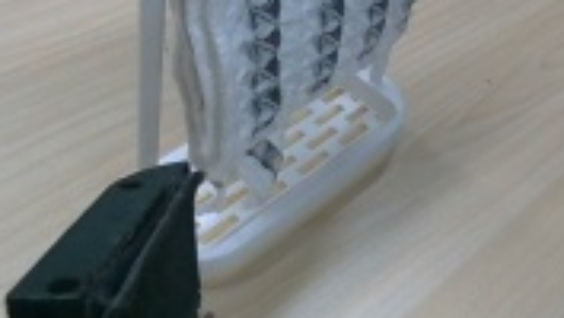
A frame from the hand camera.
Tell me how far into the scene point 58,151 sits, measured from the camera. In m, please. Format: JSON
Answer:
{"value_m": 0.349}
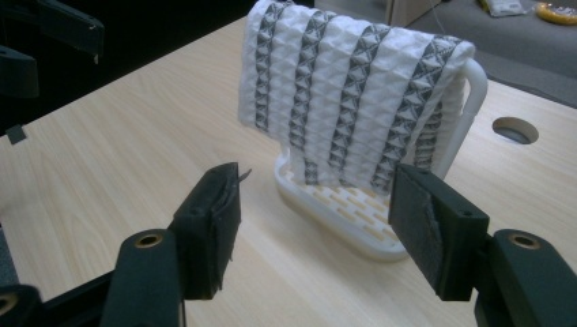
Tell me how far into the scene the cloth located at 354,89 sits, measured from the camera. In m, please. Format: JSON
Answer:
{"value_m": 0.179}
